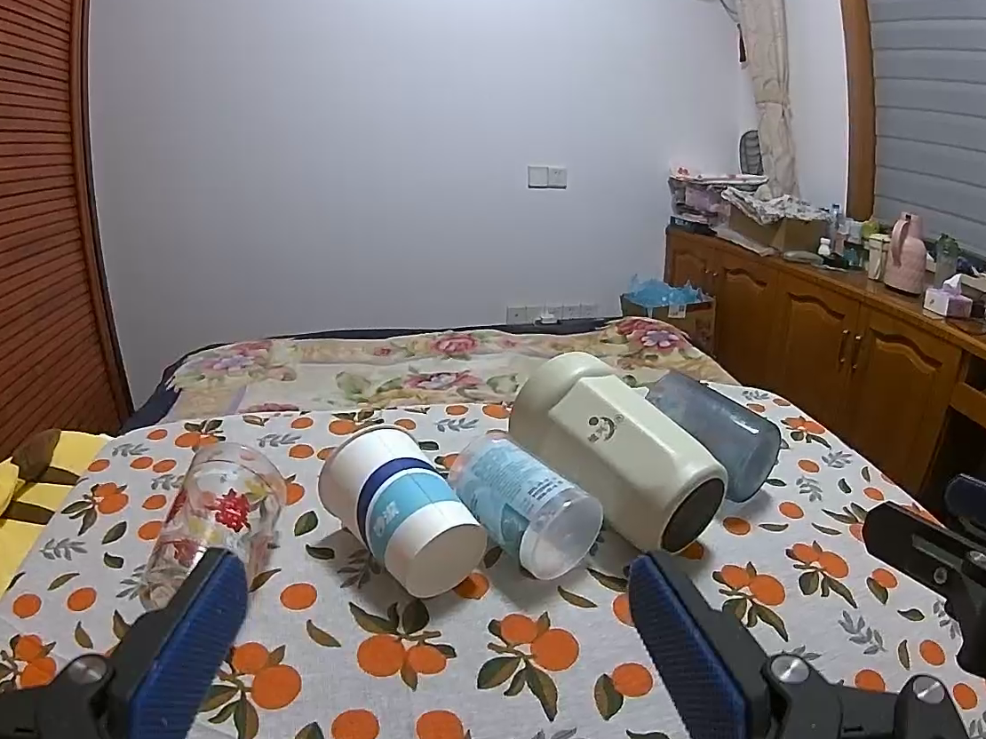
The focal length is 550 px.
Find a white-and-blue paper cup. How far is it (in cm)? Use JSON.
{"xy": [382, 489], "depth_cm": 28.2}
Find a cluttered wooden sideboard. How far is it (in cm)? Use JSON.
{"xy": [905, 381], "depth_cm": 105.8}
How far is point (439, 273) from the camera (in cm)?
220.6
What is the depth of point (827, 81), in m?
1.435
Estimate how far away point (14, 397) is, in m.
0.745
